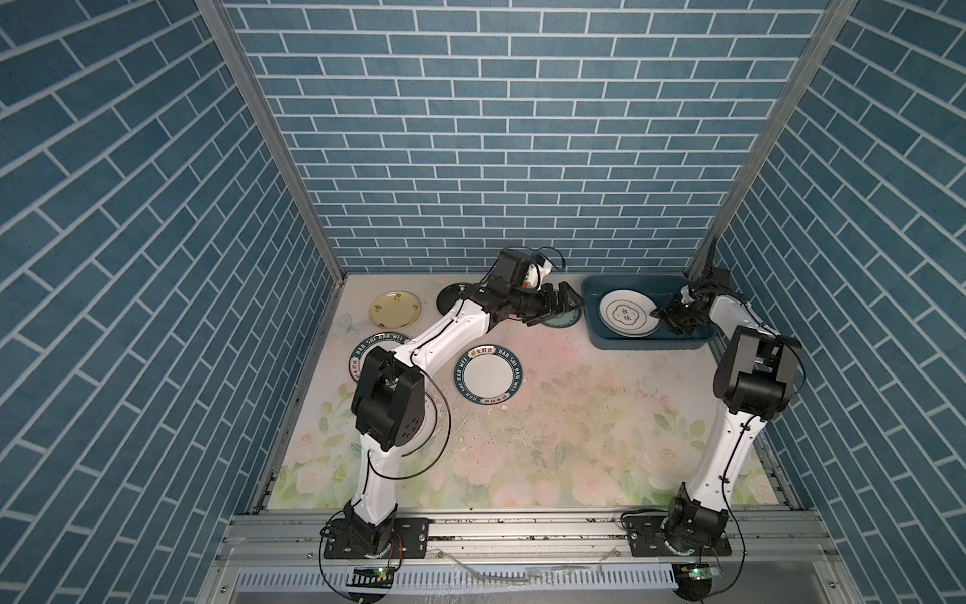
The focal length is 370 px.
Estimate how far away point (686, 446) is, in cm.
88.2
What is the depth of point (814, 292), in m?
0.786
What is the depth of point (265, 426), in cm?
90.2
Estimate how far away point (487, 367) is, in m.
1.019
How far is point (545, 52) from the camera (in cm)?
78.6
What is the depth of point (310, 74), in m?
0.820
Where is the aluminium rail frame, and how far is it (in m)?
(473, 557), 0.740 m
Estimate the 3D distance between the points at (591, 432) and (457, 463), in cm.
33.1
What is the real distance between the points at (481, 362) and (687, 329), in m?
0.550
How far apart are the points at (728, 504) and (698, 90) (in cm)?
86.4
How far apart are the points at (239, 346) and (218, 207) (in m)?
0.292
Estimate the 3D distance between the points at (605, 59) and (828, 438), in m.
0.918
